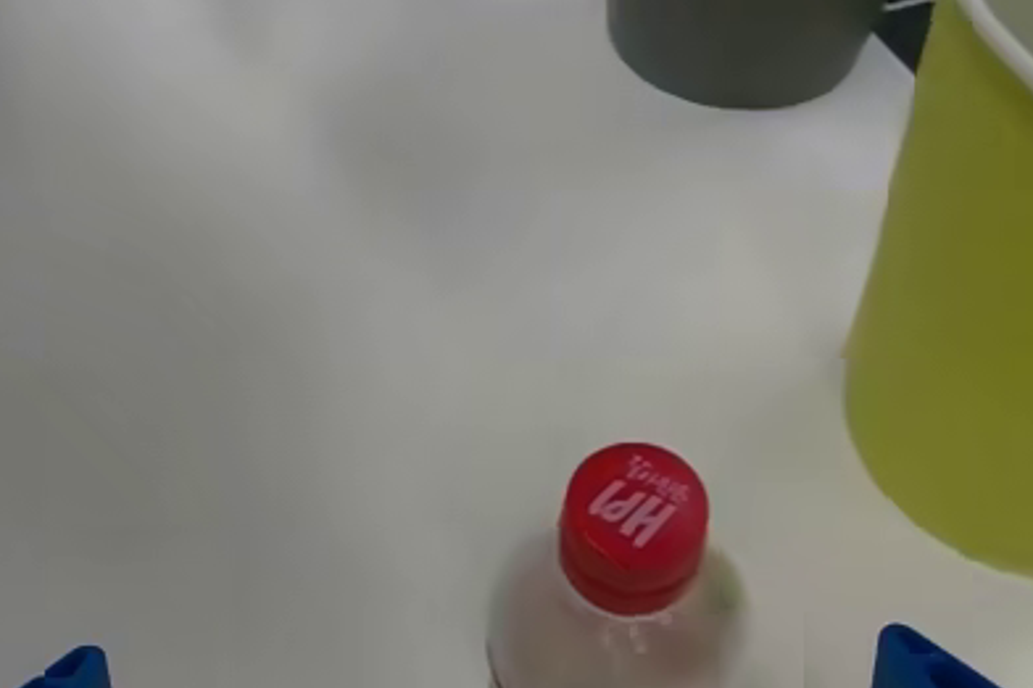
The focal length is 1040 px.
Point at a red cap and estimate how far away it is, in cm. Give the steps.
Pixel: (625, 531)
Edge pixels: (633, 444), (633, 612)
Span in the image = 612 - 444 = 168 px
Actual span: about 3.5 cm
Distance = focal length * actual span / span in the image = 1040 * 3.5 / 168 = 21.7 cm
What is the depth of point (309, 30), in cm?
65.9
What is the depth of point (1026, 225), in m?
0.300
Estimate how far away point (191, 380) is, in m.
0.494
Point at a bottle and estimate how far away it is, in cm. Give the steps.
Pixel: (612, 660)
Edge pixels: (494, 622), (722, 686)
Span in the image = sqrt((722 - 494)^2 + (686 - 622)^2) = 237 px
Actual span: about 5.7 cm
Distance = focal length * actual span / span in the image = 1040 * 5.7 / 237 = 25.0 cm
